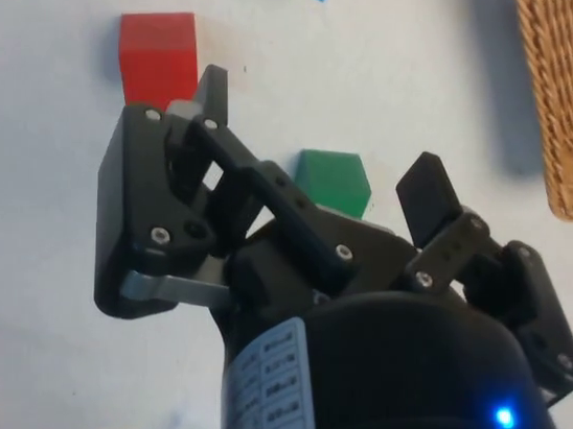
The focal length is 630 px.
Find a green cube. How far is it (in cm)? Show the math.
Position in the image: (333, 179)
Edges: (296, 171), (369, 189)
Span in pixels = √((369 − 296)² + (189 − 171)²) = 75 px
Real span ≈ 6.3 cm
Distance from the camera = focal length × real span ÷ span in pixels = 630 × 6.3 ÷ 75 = 52.9 cm
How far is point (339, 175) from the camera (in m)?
0.506
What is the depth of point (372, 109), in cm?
50.1
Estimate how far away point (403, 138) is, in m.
0.521
